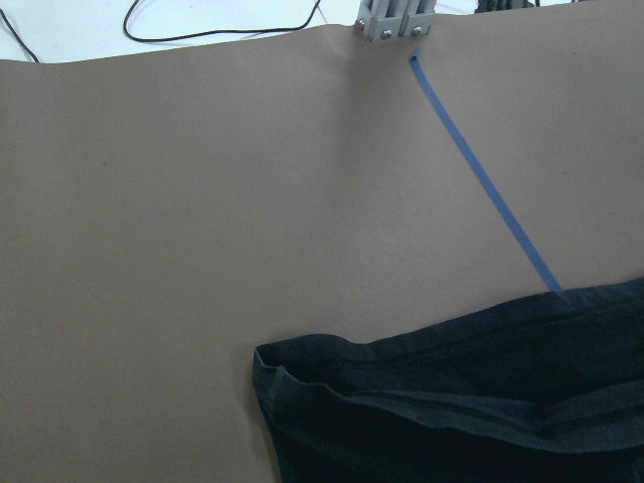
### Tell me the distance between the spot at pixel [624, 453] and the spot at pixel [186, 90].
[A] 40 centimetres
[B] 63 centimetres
A

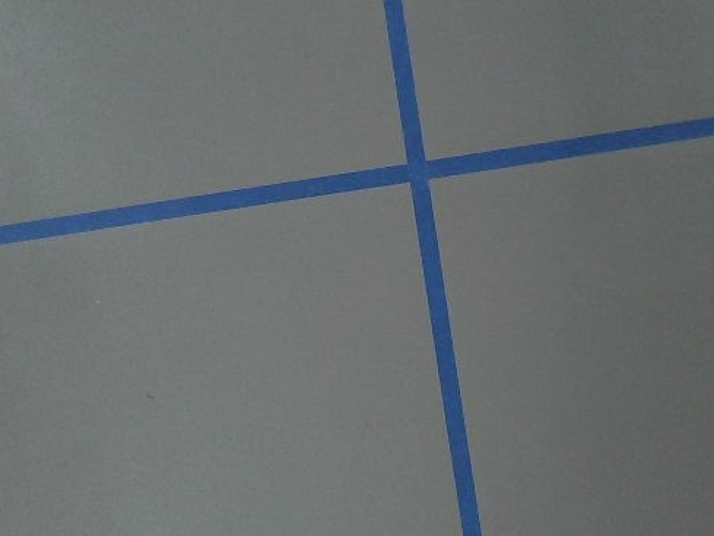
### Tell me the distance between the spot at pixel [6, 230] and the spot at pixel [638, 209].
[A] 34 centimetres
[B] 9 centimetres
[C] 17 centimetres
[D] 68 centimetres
A

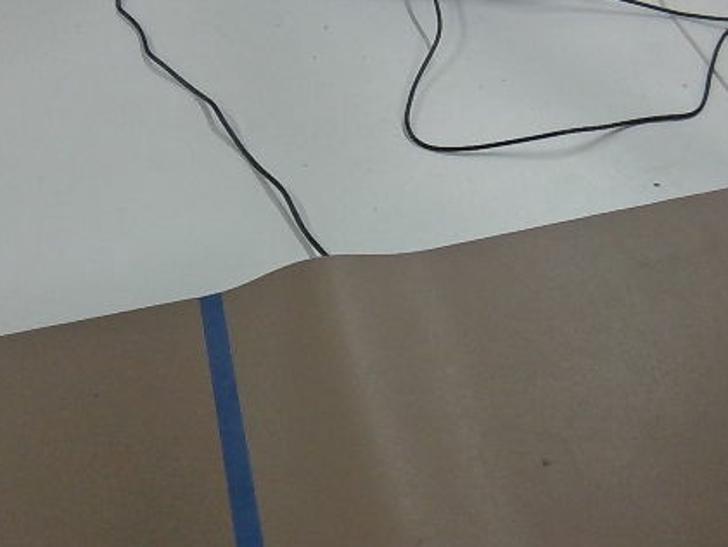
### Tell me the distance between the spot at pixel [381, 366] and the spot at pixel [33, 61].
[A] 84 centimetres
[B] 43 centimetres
B

